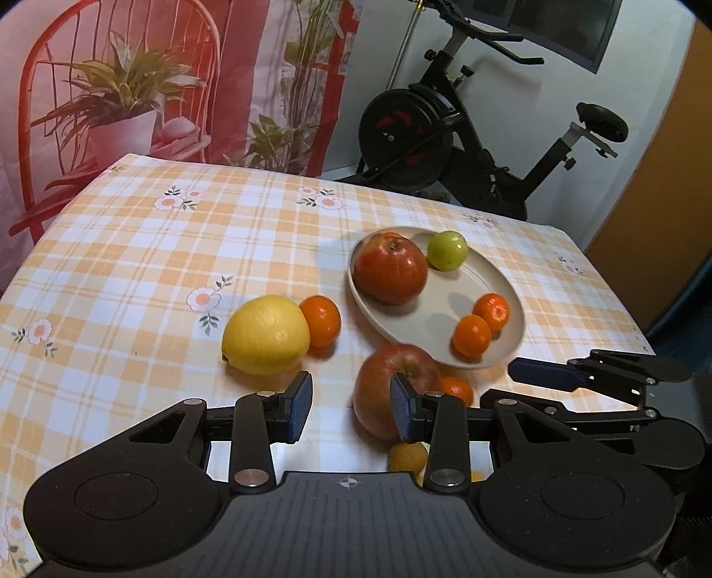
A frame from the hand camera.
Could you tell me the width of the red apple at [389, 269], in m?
approximately 0.067 metres
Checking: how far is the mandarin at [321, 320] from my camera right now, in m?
approximately 0.255 metres
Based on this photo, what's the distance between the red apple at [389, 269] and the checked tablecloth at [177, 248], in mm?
approximately 217 millimetres
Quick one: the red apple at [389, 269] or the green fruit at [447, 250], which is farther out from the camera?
the green fruit
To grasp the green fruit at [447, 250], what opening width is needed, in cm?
approximately 4.8 centimetres
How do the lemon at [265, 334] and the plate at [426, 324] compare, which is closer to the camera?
the lemon
